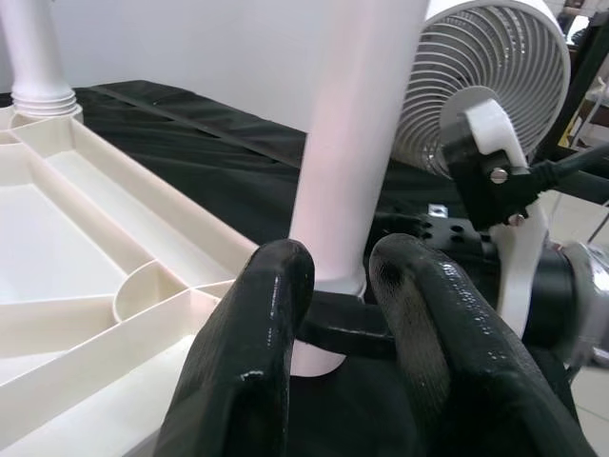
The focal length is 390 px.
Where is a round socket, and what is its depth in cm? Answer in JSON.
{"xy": [151, 290], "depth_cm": 20.4}
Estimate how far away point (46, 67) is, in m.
0.32
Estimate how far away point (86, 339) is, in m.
0.18
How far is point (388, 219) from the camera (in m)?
0.19
